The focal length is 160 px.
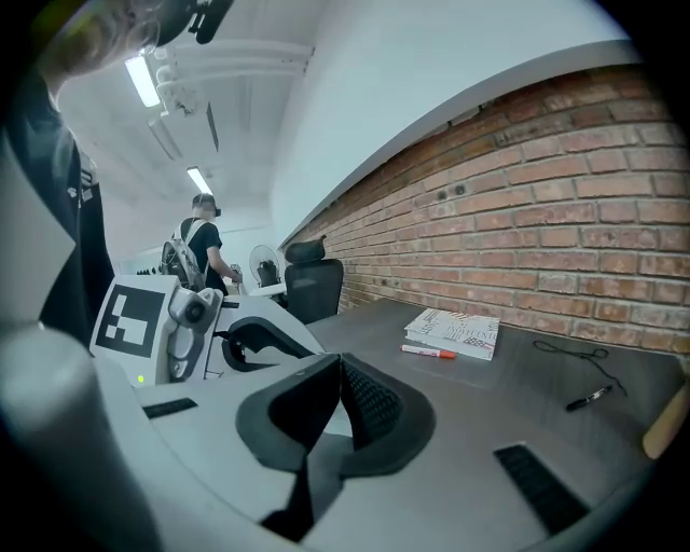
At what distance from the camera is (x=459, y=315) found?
46.4 centimetres

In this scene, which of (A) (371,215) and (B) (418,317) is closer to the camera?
(B) (418,317)

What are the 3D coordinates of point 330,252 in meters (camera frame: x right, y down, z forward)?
(-0.128, -0.179, 1.491)

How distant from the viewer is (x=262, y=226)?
156.95 inches

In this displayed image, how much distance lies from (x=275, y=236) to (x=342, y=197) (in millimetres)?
3238

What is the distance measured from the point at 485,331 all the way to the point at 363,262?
776 millimetres

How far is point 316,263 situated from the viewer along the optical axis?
102.6 centimetres

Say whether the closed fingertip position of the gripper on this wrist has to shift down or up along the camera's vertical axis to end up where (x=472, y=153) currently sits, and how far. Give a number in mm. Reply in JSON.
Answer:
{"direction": "up", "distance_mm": 426}

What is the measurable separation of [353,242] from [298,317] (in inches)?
25.50

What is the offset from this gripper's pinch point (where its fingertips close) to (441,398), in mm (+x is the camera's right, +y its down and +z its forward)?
(195, 192, 134)

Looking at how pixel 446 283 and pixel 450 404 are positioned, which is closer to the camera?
pixel 450 404

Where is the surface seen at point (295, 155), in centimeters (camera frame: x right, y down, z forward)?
(-50.2, -121.2, 144.8)

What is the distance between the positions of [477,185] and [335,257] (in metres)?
1.14

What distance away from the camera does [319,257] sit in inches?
39.15

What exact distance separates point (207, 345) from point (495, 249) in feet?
2.14

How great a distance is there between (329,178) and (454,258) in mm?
840

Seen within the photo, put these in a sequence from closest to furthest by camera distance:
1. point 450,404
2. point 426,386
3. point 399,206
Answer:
point 450,404
point 426,386
point 399,206

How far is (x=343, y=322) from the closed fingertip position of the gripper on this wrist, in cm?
58.9

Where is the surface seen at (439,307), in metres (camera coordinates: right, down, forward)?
(0.391, 0.147, 0.607)

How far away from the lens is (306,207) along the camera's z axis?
1422 mm

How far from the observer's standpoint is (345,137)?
2.276ft

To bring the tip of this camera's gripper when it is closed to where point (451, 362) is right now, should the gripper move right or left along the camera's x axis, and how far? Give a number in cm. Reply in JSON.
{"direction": "right", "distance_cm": 26.5}

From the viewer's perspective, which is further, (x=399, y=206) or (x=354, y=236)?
(x=354, y=236)

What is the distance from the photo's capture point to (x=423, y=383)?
0.29 m

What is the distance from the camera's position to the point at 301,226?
1.90 metres

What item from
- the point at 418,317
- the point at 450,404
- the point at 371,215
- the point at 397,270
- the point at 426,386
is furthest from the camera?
the point at 371,215

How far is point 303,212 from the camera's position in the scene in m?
1.52
